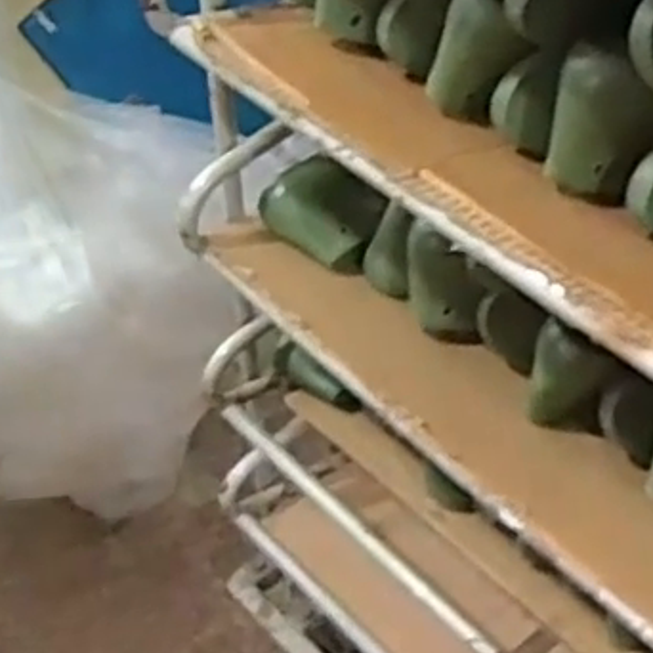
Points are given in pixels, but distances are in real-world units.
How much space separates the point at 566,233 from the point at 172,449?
0.851 metres

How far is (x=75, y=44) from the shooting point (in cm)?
120.3

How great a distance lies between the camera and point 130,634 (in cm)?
135.4

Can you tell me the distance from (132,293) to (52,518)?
1.336 ft

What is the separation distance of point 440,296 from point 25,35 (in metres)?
0.599

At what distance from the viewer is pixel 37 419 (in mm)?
1269

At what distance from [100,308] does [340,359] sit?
48.4cm

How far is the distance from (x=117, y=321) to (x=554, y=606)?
22.76 inches

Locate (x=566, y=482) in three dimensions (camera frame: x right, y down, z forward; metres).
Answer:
(0.155, 0.102, 0.758)

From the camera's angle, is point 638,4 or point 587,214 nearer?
point 638,4

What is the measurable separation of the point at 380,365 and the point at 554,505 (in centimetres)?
14.9

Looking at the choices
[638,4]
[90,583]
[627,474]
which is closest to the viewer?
[638,4]

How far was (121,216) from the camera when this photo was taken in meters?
1.187

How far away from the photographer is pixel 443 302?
80.7cm

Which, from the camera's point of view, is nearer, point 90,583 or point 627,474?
point 627,474

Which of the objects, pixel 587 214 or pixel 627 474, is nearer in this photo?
pixel 587 214

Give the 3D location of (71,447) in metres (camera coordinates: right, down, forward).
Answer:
(-0.298, 0.142, 1.306)

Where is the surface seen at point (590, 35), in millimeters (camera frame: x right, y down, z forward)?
(134, -148, 593)

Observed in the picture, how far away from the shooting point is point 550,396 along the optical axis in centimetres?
76.2

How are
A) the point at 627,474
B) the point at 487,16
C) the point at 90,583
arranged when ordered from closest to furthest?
the point at 487,16
the point at 627,474
the point at 90,583

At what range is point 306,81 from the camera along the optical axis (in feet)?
2.335

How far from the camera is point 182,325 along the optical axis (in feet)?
4.224

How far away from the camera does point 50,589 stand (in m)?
1.385
